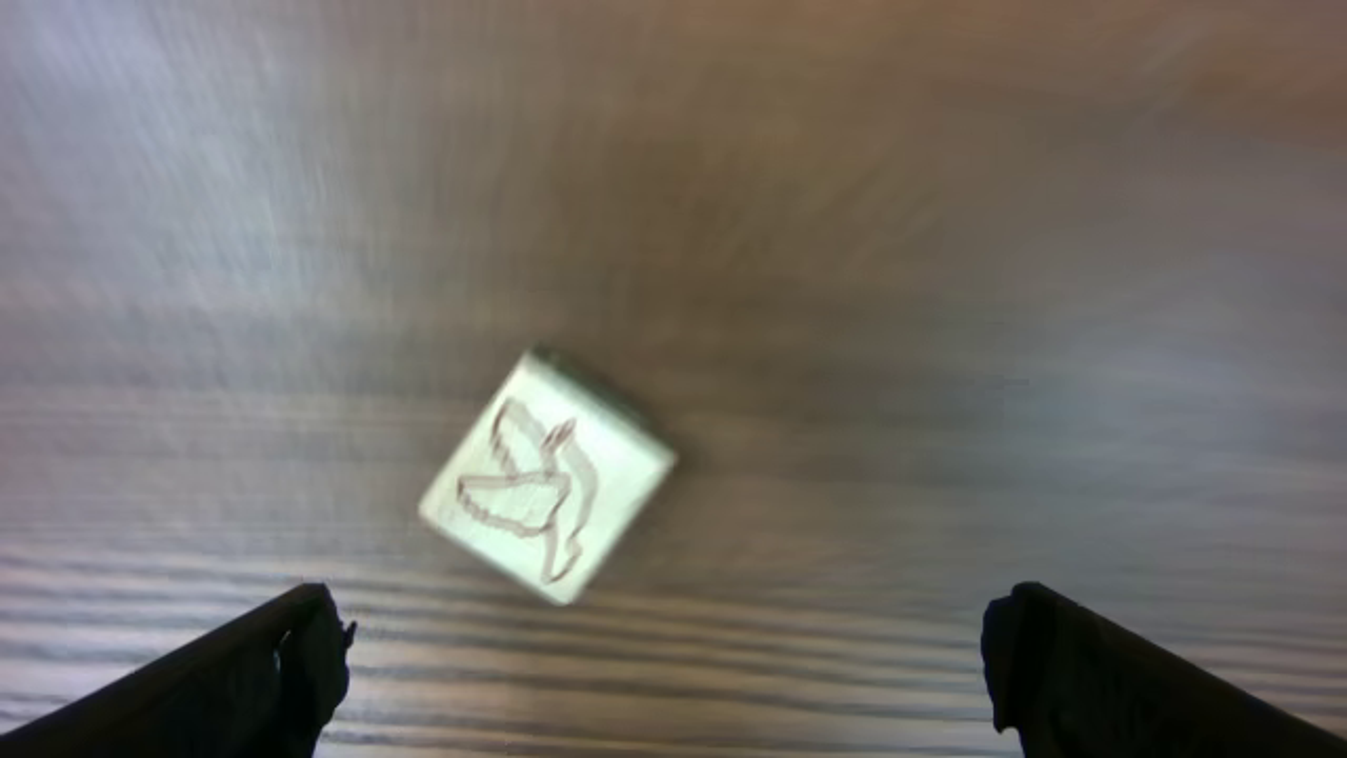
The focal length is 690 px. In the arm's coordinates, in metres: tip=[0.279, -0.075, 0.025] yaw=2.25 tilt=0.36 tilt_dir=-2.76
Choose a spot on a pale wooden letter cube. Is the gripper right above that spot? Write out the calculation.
Pale wooden letter cube: pixel (544, 485)
Going straight down, the gripper lands at: (647, 528)
Offset right in the picture ≈ -0.018 m
Offset up in the picture ≈ 0.018 m
Picture right, in the arm's axes = (cos(yaw), sin(yaw)) = (cos(2.25), sin(2.25)) = (-0.628, 0.778)
Picture up, in the arm's axes = (-sin(yaw), cos(yaw)) = (-0.778, -0.628)
Move = offset right × picture right + offset up × picture up = -0.018 × (-0.628, 0.778) + 0.018 × (-0.778, -0.628) = (-0.003, -0.025) m
New position = tip + move = (0.279, -0.075) + (-0.003, -0.025) = (0.276, -0.100) m
Length of the move = √((-0.003)² + (-0.025)²) = 0.025 m
Lined up (within 0.02 m)? 0.025 ≥ 0.02, so no
